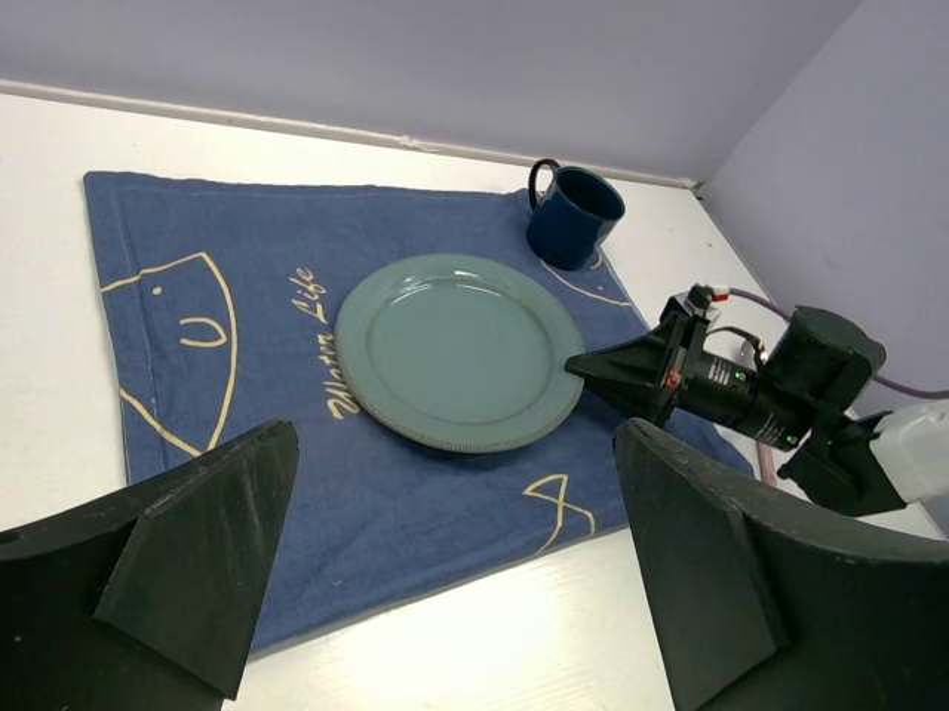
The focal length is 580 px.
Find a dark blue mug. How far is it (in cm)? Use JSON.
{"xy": [579, 211], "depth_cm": 61.7}
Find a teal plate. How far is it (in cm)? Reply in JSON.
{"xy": [455, 347], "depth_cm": 53.1}
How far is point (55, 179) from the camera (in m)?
0.476
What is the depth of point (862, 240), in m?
0.790
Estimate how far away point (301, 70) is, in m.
0.618
